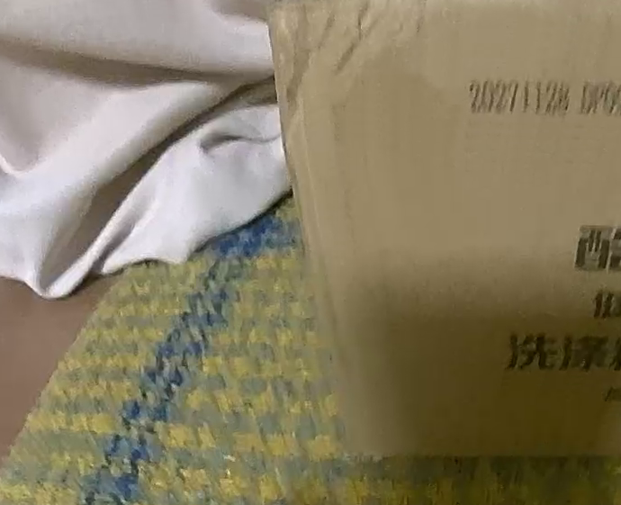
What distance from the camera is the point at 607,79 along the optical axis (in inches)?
3.88

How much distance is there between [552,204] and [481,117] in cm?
2.6

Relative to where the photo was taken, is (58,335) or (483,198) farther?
(58,335)

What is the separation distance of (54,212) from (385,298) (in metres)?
0.26

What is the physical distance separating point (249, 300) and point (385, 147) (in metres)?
0.18

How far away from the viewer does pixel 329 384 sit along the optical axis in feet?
0.74

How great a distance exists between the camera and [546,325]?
0.14m

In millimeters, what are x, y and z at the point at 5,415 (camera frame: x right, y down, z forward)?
(-174, 76, 268)

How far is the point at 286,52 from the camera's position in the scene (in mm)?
115

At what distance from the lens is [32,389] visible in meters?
0.28

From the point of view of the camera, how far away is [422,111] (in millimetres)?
114

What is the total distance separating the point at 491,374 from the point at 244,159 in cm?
25.5

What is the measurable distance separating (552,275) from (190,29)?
291 millimetres

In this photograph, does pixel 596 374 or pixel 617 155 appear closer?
pixel 617 155

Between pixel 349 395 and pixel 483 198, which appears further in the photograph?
pixel 349 395

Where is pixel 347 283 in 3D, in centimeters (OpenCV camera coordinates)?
(1.0, 0.8, 14.3)

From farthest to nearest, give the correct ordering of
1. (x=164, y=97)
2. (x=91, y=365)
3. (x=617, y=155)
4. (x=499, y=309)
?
(x=164, y=97)
(x=91, y=365)
(x=499, y=309)
(x=617, y=155)

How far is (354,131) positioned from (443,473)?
12.2 cm

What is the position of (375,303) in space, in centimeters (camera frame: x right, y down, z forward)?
(1.7, 1.4, 14.5)

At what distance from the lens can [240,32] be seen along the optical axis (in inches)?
13.93

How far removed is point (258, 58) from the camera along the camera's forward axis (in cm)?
36.2

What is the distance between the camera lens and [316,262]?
0.474 feet

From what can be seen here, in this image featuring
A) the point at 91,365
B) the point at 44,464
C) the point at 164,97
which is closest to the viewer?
the point at 44,464
